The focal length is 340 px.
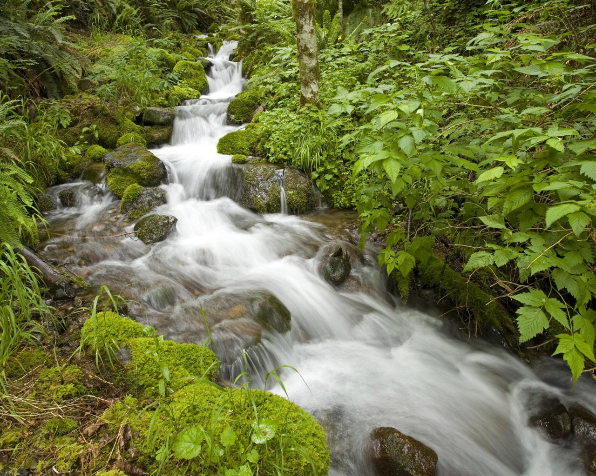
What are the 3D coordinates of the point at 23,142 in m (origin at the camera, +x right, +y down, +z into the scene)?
(-4.30, -1.50, 5.37)

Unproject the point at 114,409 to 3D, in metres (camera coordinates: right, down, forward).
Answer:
(-1.12, 1.05, 2.10)

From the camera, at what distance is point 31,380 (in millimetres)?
2309

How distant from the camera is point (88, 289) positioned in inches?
144

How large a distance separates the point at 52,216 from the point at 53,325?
10.9ft

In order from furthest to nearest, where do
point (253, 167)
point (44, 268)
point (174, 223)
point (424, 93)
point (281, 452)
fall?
1. point (253, 167)
2. point (174, 223)
3. point (44, 268)
4. point (424, 93)
5. point (281, 452)

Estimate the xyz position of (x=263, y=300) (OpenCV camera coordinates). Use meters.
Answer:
(-0.39, 0.70, 3.85)

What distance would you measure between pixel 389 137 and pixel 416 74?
4.67 feet

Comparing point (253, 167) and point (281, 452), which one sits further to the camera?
point (253, 167)

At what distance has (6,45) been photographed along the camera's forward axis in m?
5.97

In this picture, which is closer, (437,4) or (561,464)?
(561,464)

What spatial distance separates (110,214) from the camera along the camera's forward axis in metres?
5.55

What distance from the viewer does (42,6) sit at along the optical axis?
8.59 m

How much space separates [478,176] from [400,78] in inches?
138

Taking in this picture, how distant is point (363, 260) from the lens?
485cm

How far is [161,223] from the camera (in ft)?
16.7

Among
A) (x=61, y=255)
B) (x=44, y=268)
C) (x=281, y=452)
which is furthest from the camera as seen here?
(x=61, y=255)

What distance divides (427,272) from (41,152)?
6.29 metres

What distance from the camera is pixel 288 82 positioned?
7297 mm

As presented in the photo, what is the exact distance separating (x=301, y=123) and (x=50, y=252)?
4.23 m

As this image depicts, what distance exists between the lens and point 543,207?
2168 millimetres

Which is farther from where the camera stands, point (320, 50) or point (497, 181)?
point (320, 50)

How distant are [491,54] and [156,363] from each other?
3.36m
